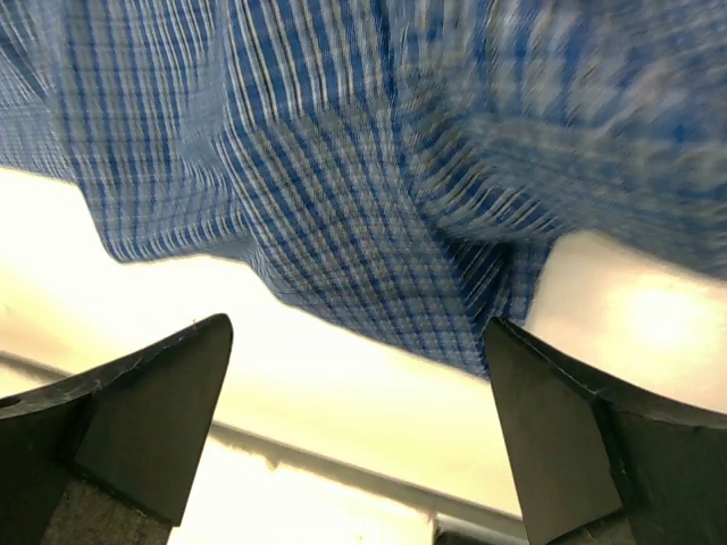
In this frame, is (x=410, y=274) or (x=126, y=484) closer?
(x=126, y=484)

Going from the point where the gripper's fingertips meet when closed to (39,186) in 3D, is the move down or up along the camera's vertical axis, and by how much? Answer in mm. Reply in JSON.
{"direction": "up", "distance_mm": 72}

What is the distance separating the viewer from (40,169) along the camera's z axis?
10.55 inches

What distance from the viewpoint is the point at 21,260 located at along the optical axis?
321mm

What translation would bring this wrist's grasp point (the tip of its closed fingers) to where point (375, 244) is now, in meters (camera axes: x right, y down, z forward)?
(0.006, -0.028, 0.018)

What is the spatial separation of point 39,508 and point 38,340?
0.362m

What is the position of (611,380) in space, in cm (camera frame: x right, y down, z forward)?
(4.8, 2.3, 9.0)

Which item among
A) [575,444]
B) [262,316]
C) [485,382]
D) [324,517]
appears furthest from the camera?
[324,517]

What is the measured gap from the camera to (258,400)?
0.912ft

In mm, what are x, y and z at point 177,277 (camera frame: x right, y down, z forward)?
(-117, 5, 265)

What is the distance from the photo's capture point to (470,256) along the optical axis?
16.9cm

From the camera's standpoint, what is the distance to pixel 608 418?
7.1 cm

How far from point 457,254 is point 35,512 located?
5.34 inches

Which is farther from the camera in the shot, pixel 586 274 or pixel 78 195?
pixel 78 195

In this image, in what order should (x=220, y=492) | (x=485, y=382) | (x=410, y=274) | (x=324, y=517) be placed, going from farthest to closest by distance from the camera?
(x=220, y=492), (x=324, y=517), (x=485, y=382), (x=410, y=274)

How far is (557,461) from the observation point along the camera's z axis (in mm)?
91

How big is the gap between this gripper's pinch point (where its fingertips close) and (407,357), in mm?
82

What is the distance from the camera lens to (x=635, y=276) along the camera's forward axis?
17.0 cm

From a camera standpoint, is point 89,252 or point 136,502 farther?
point 89,252

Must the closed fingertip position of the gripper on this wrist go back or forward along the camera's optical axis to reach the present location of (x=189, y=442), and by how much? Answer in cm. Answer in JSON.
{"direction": "back", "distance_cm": 3.2}

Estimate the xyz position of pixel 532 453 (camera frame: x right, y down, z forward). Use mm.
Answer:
(38, 44, 105)

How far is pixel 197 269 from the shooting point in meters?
0.257

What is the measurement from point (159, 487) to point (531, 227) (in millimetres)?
129

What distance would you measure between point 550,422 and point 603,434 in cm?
2.3

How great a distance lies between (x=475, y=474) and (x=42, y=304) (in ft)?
1.079

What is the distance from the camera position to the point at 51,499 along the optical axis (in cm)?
6.8

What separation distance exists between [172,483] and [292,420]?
0.171 m
